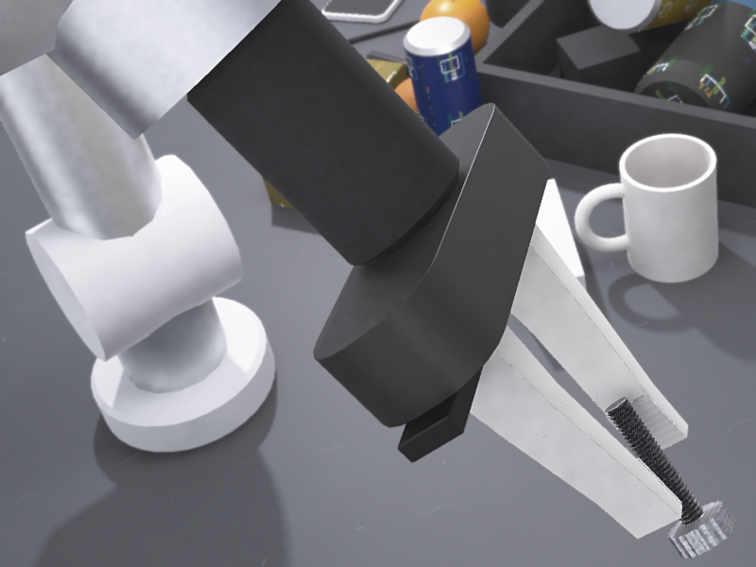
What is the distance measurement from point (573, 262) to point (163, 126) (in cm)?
49.4

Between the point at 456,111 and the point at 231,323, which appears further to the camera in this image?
the point at 456,111

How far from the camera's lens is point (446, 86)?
0.99 metres

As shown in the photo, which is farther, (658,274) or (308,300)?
(308,300)

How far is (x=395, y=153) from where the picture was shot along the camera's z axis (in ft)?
1.06

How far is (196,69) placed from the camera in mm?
296

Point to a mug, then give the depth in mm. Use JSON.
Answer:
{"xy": [659, 216], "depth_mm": 888}

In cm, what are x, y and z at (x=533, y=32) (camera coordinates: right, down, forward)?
(13.6, -22.0, 111.3)

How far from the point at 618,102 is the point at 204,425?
15.78 inches

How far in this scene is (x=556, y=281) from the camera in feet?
1.22

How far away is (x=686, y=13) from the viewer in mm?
1049

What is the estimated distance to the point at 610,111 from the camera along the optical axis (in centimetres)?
99.2

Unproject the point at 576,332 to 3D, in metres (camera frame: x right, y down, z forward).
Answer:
(0.059, 0.014, 0.378)

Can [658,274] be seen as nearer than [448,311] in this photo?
No

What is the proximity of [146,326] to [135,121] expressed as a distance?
0.53 metres

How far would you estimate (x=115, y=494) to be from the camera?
87.8 centimetres

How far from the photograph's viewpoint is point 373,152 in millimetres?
323

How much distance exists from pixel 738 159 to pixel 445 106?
0.23 metres
